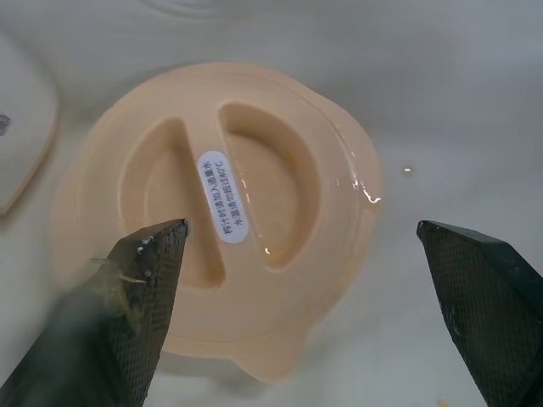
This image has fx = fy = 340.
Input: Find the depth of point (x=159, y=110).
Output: 14.2cm.
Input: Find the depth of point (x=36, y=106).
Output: 14.6cm.
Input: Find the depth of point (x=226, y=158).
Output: 13.4cm.
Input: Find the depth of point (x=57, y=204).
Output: 13.6cm.
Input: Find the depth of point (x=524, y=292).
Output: 6.0cm.
